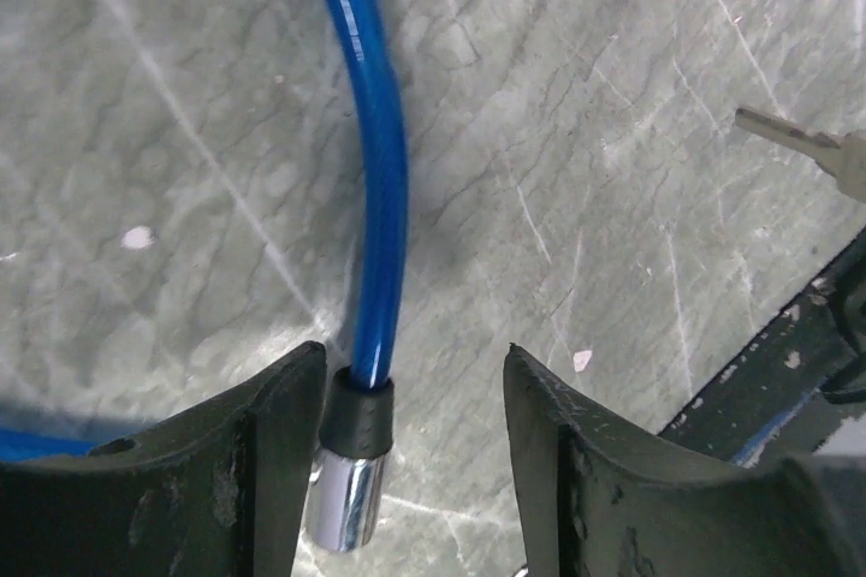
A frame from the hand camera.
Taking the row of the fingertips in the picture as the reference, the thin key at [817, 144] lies above it.
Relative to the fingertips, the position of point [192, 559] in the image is lower.
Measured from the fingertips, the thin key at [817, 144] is 10.7cm away.
